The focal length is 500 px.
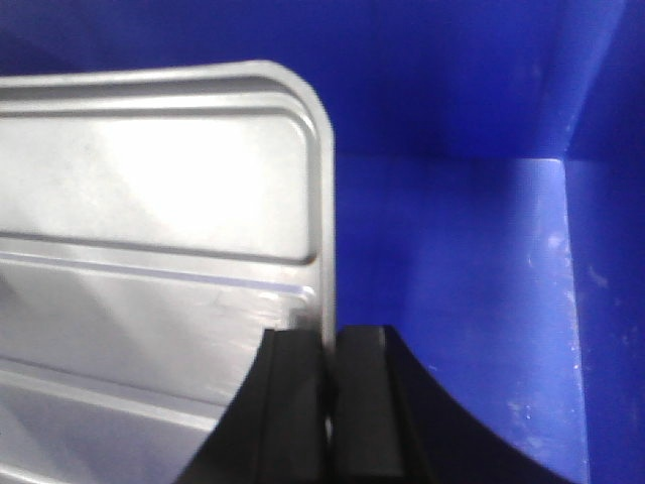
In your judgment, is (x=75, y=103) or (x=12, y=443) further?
(x=12, y=443)

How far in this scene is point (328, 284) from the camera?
0.126 metres

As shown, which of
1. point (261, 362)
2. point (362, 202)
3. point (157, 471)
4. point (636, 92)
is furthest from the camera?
point (362, 202)

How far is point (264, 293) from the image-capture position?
14.6cm

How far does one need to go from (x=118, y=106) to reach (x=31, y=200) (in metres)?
0.060

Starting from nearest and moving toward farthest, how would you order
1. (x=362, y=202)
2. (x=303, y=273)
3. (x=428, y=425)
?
(x=428, y=425), (x=303, y=273), (x=362, y=202)

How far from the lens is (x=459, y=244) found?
33.6cm

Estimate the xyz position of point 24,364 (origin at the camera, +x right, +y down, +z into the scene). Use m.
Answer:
(-0.118, 0.055, 0.199)

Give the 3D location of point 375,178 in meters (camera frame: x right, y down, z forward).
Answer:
(0.040, -0.034, 0.373)

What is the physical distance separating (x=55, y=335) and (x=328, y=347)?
13.3 centimetres

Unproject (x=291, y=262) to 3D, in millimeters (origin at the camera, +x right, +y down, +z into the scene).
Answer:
(-8, 11, 138)

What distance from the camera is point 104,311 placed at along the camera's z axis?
178 mm

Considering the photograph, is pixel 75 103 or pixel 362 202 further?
pixel 362 202

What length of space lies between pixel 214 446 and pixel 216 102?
0.090 m

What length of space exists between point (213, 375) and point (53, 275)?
7.1 cm

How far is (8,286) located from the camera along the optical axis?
0.195 meters

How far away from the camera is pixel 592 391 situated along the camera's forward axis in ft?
0.880

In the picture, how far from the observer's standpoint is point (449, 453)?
69 mm

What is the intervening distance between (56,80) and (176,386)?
107 millimetres

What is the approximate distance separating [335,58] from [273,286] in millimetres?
196

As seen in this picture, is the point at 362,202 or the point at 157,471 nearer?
the point at 157,471

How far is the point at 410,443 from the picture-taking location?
74 mm

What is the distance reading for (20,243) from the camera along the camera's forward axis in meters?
0.187
